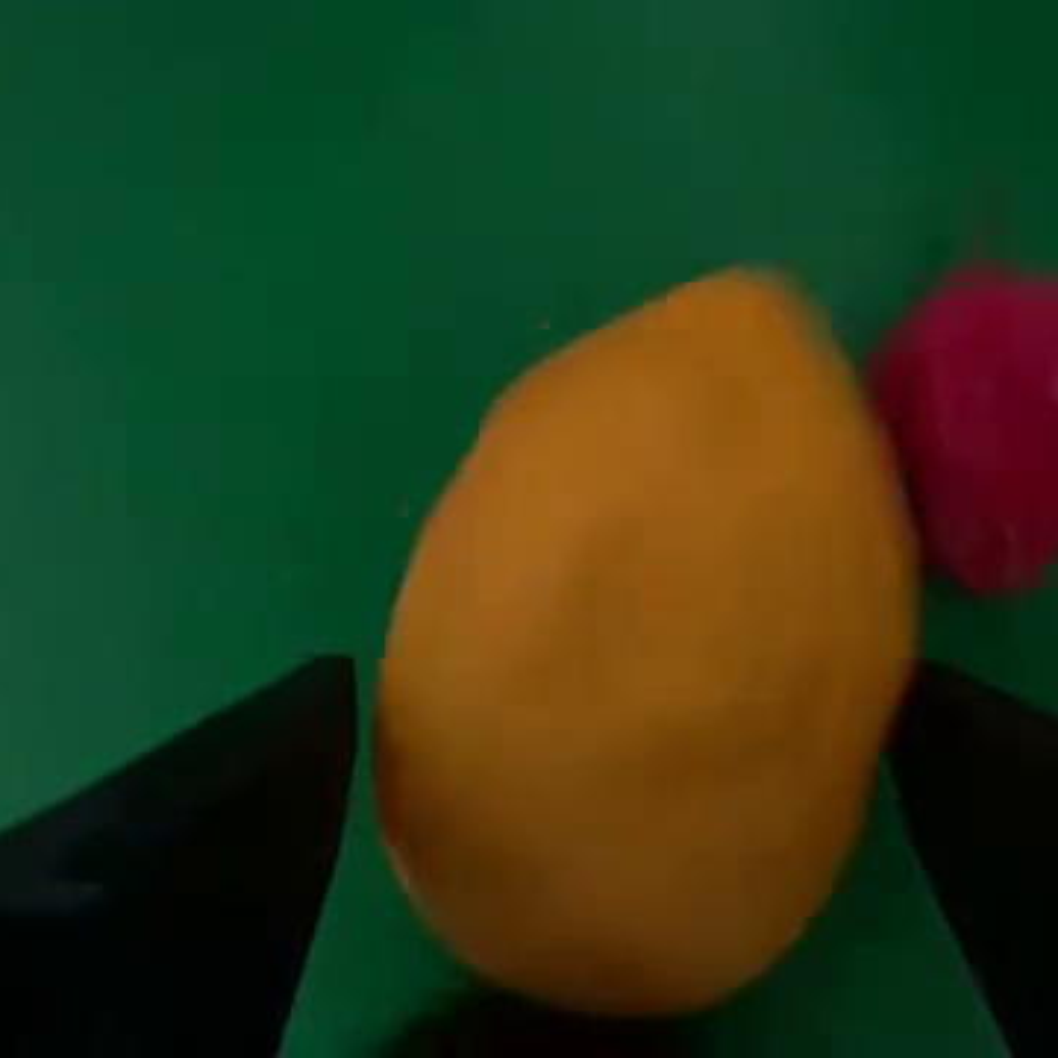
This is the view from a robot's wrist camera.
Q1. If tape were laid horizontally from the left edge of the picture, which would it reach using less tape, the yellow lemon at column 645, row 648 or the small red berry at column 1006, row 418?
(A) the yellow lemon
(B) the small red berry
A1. (A)

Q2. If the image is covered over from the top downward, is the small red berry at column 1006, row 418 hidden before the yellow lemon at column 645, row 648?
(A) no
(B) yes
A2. (B)

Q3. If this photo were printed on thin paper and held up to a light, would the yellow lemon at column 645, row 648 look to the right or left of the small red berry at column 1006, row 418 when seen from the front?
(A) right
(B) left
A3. (B)

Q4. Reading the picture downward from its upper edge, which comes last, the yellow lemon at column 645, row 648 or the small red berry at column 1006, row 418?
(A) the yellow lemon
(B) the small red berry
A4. (A)

